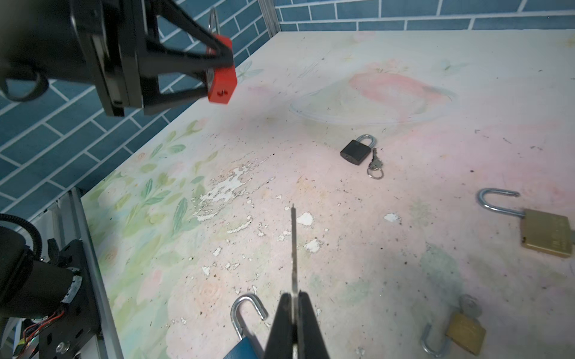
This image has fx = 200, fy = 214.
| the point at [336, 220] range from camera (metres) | 0.249 |
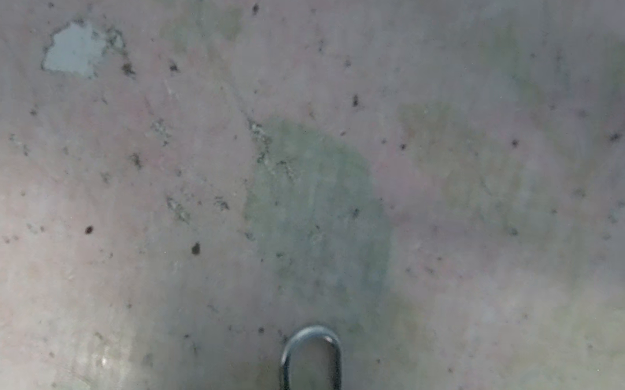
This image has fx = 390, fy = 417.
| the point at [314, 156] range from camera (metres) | 0.090 |
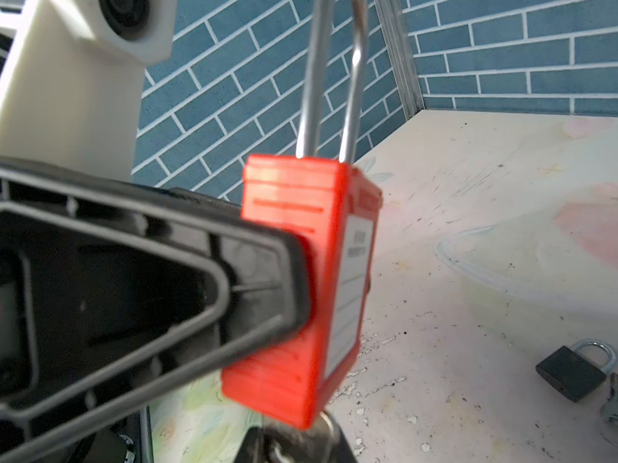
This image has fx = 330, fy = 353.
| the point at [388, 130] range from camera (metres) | 0.803 |
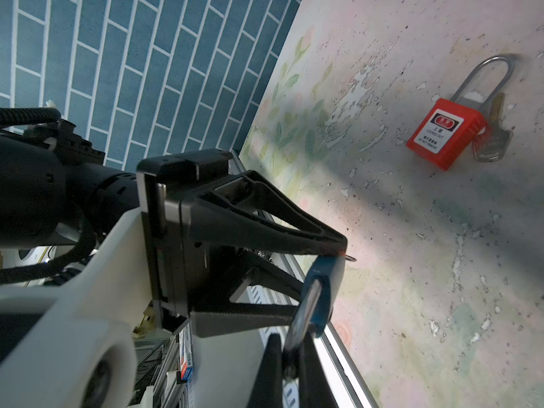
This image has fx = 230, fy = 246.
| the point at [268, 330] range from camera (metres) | 0.361 |
